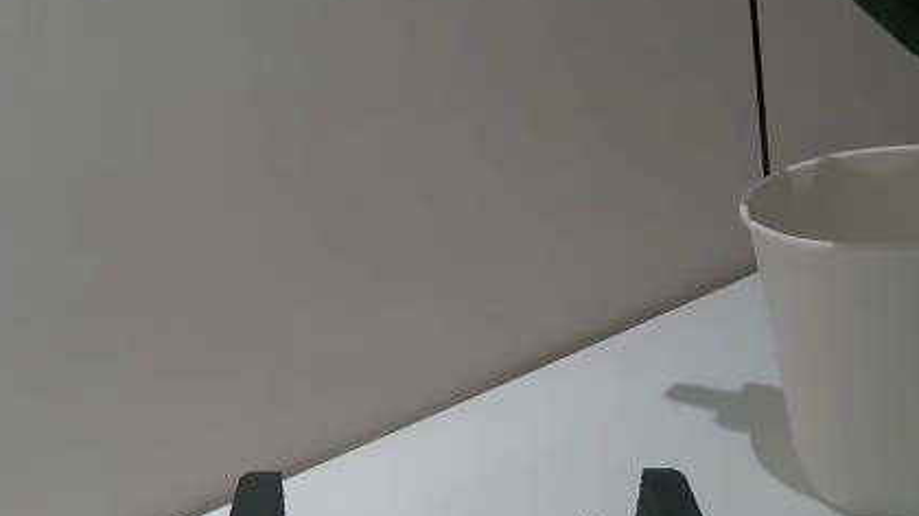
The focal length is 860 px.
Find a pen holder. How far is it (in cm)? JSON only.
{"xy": [893, 342], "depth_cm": 27.0}
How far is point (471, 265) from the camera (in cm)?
42.8
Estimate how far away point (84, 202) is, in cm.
34.7
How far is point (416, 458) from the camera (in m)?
0.410
